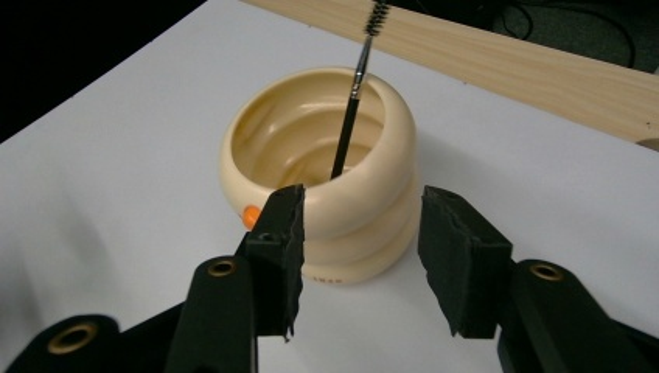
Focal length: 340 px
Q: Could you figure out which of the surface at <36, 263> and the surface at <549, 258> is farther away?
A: The surface at <36, 263>
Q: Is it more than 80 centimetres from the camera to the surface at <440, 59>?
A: No
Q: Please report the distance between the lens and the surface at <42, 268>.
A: 29.2 centimetres
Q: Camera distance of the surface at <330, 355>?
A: 19.7 centimetres
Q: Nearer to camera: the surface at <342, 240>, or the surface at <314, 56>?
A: The surface at <342, 240>
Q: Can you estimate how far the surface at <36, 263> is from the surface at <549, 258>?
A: 40.2 centimetres
